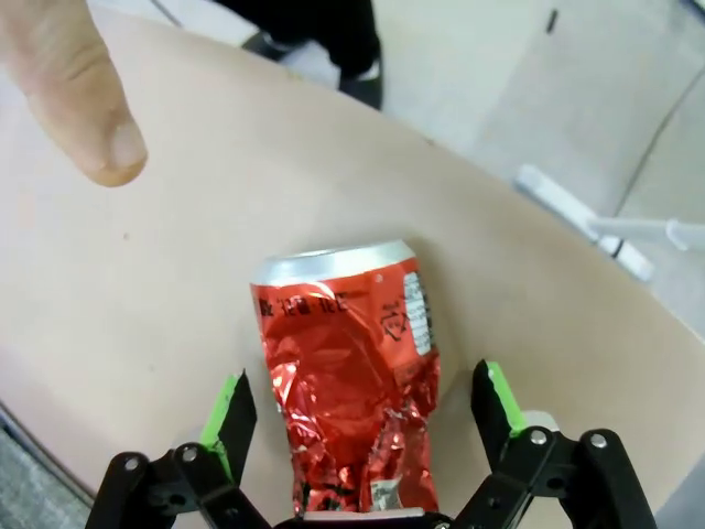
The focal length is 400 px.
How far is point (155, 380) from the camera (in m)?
0.170
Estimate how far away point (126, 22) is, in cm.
15.0
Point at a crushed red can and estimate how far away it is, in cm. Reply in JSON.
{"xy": [344, 319], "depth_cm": 10.7}
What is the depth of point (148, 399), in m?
0.172
